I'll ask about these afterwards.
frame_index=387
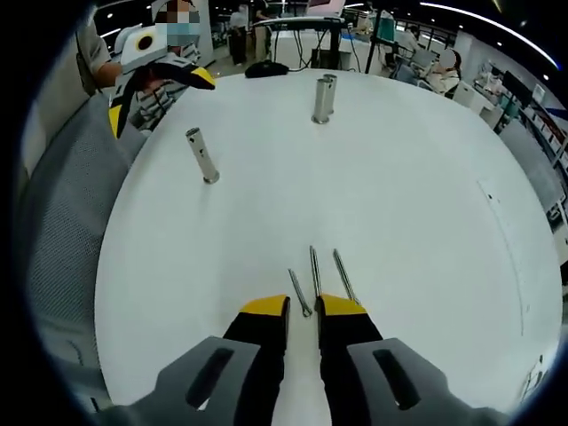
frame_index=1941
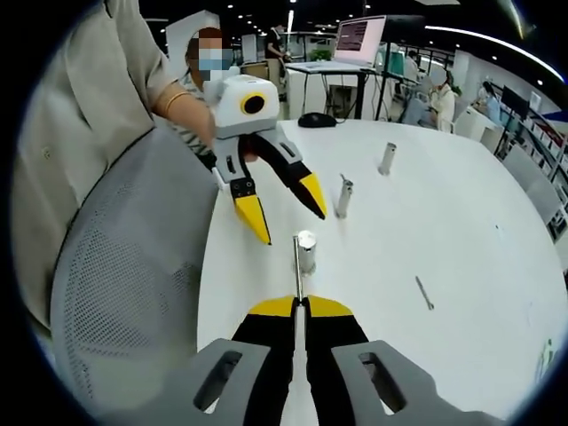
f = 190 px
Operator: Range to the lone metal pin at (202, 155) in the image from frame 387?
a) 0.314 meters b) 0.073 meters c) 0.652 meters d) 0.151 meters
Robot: d
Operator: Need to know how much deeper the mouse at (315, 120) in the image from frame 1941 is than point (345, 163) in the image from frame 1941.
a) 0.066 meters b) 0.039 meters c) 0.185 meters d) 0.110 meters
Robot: d
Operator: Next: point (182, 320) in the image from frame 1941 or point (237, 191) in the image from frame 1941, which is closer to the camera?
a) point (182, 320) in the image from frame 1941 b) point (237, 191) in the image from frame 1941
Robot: b
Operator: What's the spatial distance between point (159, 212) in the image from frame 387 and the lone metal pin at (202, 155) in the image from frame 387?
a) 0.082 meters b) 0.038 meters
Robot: a
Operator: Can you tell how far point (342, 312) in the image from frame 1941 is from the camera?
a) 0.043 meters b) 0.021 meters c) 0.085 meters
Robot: c
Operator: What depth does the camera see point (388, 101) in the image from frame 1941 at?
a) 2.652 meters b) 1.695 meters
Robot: b
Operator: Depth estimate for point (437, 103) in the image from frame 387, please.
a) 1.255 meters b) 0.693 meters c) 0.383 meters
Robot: c
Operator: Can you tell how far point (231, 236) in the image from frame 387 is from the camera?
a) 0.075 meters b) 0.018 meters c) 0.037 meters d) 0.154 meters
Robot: d
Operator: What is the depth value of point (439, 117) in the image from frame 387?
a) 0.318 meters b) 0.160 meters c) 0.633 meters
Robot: a
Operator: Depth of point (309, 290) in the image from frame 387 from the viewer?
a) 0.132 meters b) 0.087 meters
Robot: a
